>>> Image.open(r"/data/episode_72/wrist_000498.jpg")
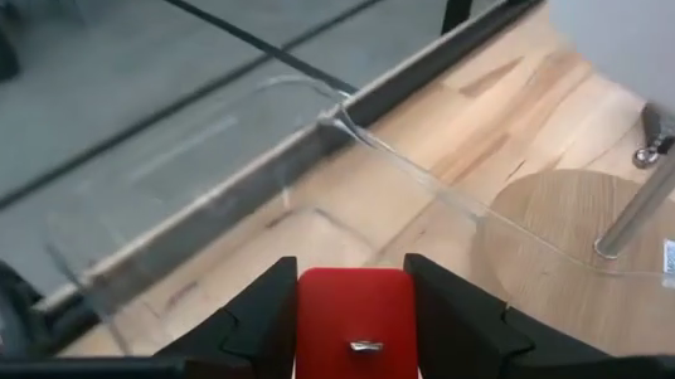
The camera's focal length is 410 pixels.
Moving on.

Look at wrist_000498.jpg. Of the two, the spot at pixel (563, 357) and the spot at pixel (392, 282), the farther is the spot at pixel (392, 282).
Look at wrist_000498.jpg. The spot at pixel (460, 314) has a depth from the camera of 7.3 cm.
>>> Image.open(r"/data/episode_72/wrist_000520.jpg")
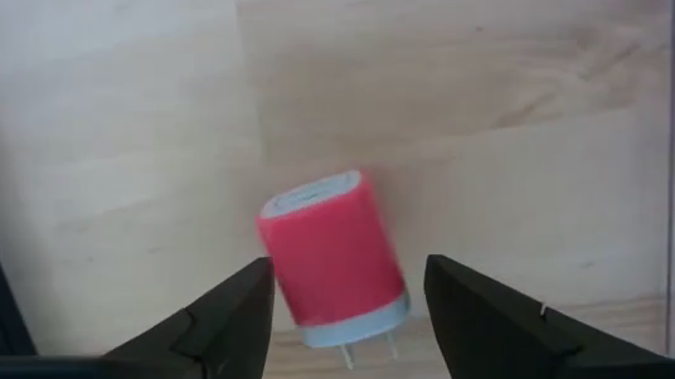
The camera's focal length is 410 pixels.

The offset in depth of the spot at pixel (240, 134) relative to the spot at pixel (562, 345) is 5.0 cm.
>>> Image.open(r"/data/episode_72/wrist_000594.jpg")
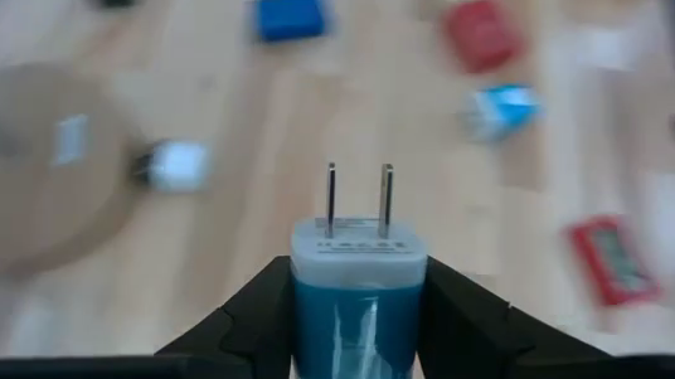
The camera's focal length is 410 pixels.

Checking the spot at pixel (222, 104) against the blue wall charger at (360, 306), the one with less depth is the blue wall charger at (360, 306).
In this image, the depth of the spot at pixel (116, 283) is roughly 25.6 cm.
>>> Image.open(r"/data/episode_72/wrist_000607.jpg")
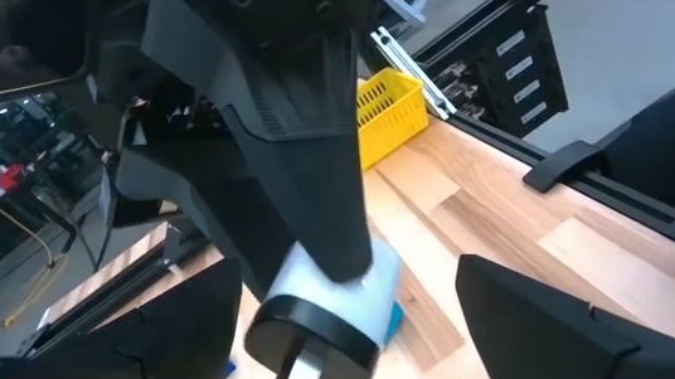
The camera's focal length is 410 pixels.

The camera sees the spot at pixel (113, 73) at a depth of 12.5 cm.
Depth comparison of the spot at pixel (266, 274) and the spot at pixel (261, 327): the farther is the spot at pixel (266, 274).
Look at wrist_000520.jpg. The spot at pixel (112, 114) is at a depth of 10.9 cm.
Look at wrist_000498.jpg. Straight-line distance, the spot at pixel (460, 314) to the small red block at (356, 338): 2.4 cm.
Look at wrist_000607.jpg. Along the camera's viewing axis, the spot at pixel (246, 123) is 9.7 cm out.
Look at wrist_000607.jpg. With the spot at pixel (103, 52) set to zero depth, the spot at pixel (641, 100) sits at 145.5 cm.
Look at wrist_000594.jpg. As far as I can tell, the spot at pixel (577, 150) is 34.6 cm from the camera.
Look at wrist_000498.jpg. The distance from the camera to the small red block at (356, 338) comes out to 8.7 cm.
